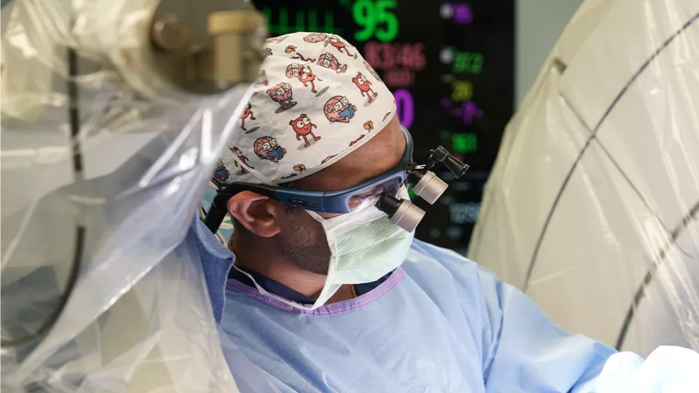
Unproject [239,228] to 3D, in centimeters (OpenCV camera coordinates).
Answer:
(-17, 5, 98)

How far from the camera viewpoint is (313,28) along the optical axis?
188 centimetres

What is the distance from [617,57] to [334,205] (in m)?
0.59

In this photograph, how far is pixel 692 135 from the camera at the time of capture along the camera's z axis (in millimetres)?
967

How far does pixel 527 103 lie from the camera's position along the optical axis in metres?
1.32

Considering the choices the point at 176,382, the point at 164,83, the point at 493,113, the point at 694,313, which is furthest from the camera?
the point at 493,113

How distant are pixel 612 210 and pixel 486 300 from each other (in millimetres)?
263

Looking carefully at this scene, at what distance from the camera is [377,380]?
2.90ft

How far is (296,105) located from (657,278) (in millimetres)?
639

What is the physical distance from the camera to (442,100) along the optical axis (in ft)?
6.60

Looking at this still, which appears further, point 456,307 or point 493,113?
point 493,113

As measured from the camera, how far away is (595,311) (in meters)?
1.09

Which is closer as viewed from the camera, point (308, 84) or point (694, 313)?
point (308, 84)

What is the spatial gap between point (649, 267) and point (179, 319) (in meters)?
0.77

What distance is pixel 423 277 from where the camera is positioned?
1073mm

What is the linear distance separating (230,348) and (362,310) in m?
0.30

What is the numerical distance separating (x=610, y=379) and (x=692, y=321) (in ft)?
0.55

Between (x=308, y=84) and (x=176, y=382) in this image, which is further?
(x=308, y=84)

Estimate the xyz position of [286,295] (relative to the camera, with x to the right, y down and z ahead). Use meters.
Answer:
(-0.09, 0.15, 0.93)

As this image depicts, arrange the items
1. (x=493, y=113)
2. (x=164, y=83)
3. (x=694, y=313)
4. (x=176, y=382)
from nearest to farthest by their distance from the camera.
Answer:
(x=164, y=83), (x=176, y=382), (x=694, y=313), (x=493, y=113)

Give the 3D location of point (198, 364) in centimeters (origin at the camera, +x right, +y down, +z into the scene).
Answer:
(-14, 16, 60)

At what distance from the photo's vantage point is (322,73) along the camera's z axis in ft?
2.74

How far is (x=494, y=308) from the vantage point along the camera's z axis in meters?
1.08
